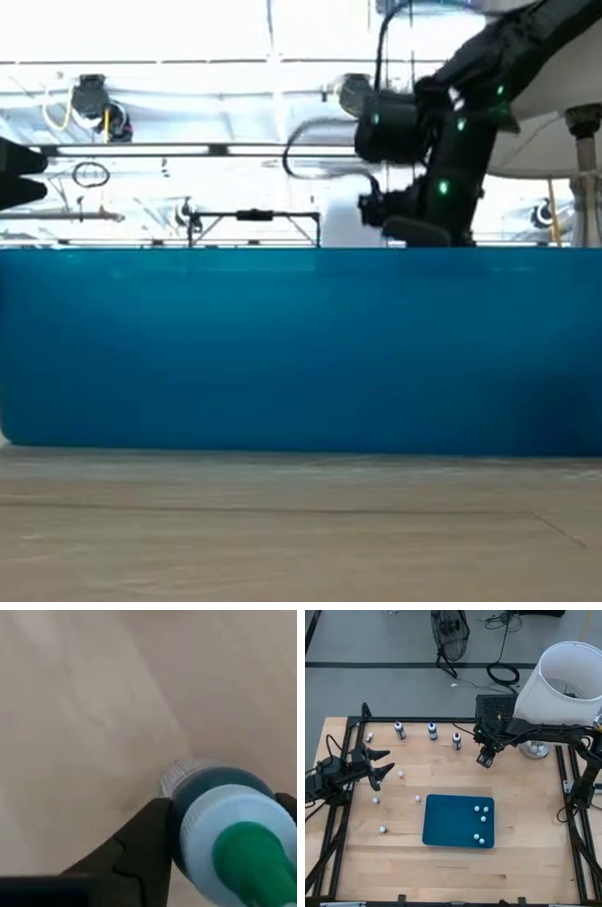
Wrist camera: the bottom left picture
Of the green-tipped bottle located at (227, 834) and the spot at pixel (218, 636), the camera is farther from the spot at pixel (218, 636).
The photo places the spot at pixel (64, 813) at a depth of 0.176 m.
Checking the spot at pixel (89, 798) against the spot at pixel (121, 849), the farther from the camera turns out to be the spot at pixel (89, 798).
The depth of the spot at pixel (181, 732) is 0.175 m.
In camera coordinates, the spot at pixel (244, 743) has a depth of 0.174 m.
